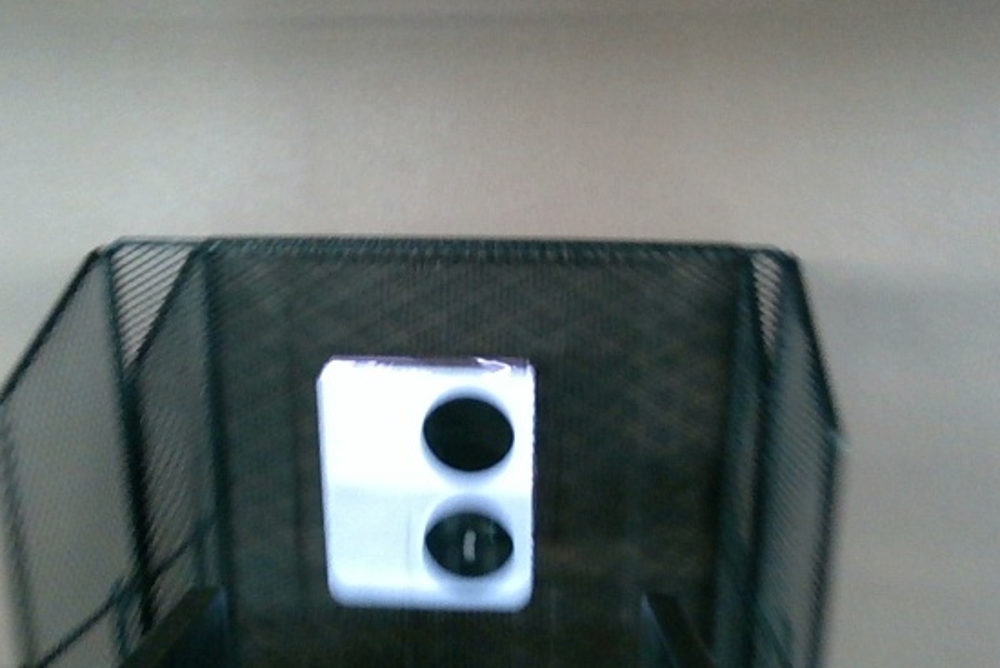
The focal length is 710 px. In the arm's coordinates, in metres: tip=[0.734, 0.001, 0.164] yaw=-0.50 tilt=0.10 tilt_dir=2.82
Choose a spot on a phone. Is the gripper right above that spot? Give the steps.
Phone: pixel (426, 481)
Spot straight below the gripper: (494, 437)
Offset right in the image ≈ -0.028 m
Offset up in the image ≈ -0.014 m
Image right, in the arm's axes = (cos(yaw), sin(yaw)) = (cos(-0.50), sin(-0.50)) = (0.878, -0.479)
Image up, in the arm's axes = (-sin(yaw), cos(yaw)) = (0.479, 0.878)
Move = offset right * image right + offset up * image up = -0.028 * (0.878, -0.479) + (-0.014) * (0.479, 0.878) = (-0.031, 0.001) m
Goal = tip + move = (0.734, 0.001) + (-0.031, 0.001) = (0.703, 0.002) m
Distance to move = sqrt((-0.031)^2 + 0.001^2) = 0.031 m
Lined up (within 0.02 m)? 0.031 >= 0.02, so no
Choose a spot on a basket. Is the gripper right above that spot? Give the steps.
Basket: pixel (790, 459)
Spot straight below the gripper: (494, 437)
Offset right in the image ≈ 0.107 m
Offset up in the image ≈ 0.012 m, after correcting for the viewing angle (in raw pixels, the point is below the landing spot)
Image right, in the arm's axes = (cos(yaw), sin(yaw)) = (cos(-0.50), sin(-0.50)) = (0.878, -0.479)
Image up, in the arm's axes = (-sin(yaw), cos(yaw)) = (0.479, 0.878)
Move = offset right * image right + offset up * image up = 0.107 * (0.878, -0.479) + 0.012 * (0.479, 0.878) = (0.100, -0.041) m
Goal = tip + move = (0.734, 0.001) + (0.100, -0.041) = (0.834, -0.040) m
Distance to move = sqrt(0.100^2 + (-0.041)^2) = 0.108 m
Lined up (within 0.02 m)? 0.108 >= 0.02, so no
